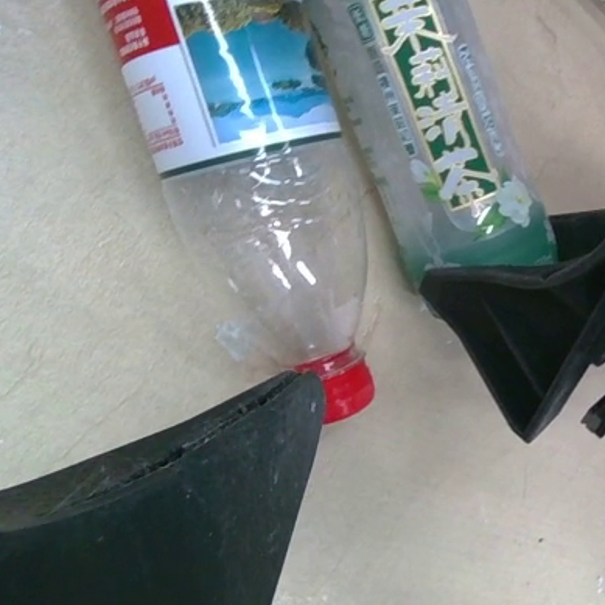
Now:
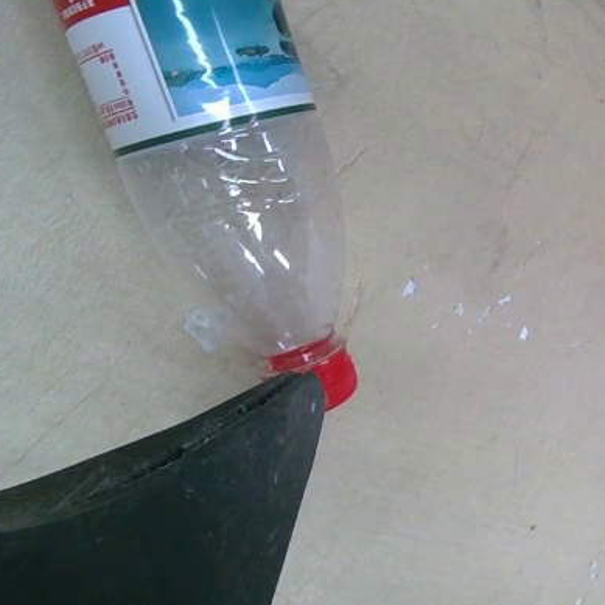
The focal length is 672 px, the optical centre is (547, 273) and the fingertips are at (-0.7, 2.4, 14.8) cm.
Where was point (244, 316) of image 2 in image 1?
[272, 327]
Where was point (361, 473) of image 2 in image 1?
[377, 481]
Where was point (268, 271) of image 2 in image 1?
[294, 286]
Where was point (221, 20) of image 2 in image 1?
[260, 57]
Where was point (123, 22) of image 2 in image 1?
[174, 59]
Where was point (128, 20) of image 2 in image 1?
[178, 58]
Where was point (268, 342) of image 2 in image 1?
[293, 353]
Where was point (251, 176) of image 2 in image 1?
[281, 198]
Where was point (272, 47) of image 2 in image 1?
[305, 81]
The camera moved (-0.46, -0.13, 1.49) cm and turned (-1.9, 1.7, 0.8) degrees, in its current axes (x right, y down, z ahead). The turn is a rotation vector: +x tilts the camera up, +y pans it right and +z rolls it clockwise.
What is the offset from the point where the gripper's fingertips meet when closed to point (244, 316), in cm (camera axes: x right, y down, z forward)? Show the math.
Match in image 1: (272, 327)
Lens distortion: small
With the camera's turn undone = (272, 327) rotated by (1.9, -1.7, -0.8) degrees = (250, 309)
Parallax in y = 309 - 316 = -7 px, too small to triangulate
Depth ~ 22.7 cm
Right of the camera = (x - centre x) * depth / focal length = (244 - 547) * 22.7 / 672 = -10.2 cm
Down from the camera = (y - centre y) * depth / focal length = (316 - 273) * 22.7 / 672 = 1.5 cm
Offset = (right, down, depth) - fingertips = (-10.2, 1.5, 22.7) - (-0.7, 2.4, 14.8) = (-9.5, -0.9, 7.9) cm
Is that point where the fingertips would close? no
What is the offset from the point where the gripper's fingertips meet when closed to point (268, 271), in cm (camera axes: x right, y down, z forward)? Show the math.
Match in image 1: (294, 286)
Lens distortion: small
With the camera's turn undone = (294, 286) rotated by (1.9, -1.7, -0.8) degrees = (271, 267)
Parallax in y = 267 - 271 = -4 px, too small to triangulate
Depth ~ 22.1 cm
Right of the camera = (x - centre x) * depth / focal length = (268 - 547) * 22.1 / 672 = -9.2 cm
Down from the camera = (y - centre y) * depth / focal length = (271 - 273) * 22.1 / 672 = -0.1 cm
Offset = (right, down, depth) - fingertips = (-9.2, -0.1, 22.1) - (-0.7, 2.4, 14.8) = (-8.5, -2.5, 7.3) cm
Is that point where the fingertips would close? no
